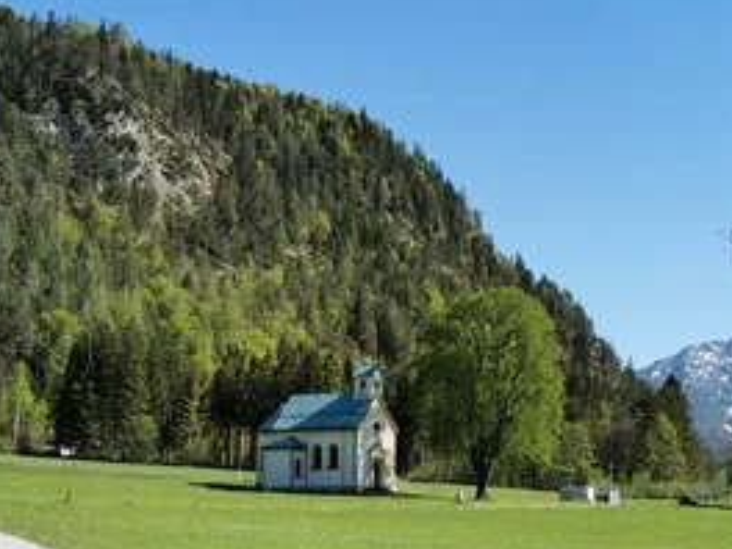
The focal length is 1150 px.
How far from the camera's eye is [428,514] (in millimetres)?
57598

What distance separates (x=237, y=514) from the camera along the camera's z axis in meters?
48.0

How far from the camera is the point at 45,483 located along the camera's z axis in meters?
67.0

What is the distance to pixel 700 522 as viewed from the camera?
199 ft

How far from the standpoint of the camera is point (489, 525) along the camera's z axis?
161 ft

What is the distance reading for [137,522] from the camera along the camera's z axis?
37273 mm

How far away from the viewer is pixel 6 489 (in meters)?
57.3
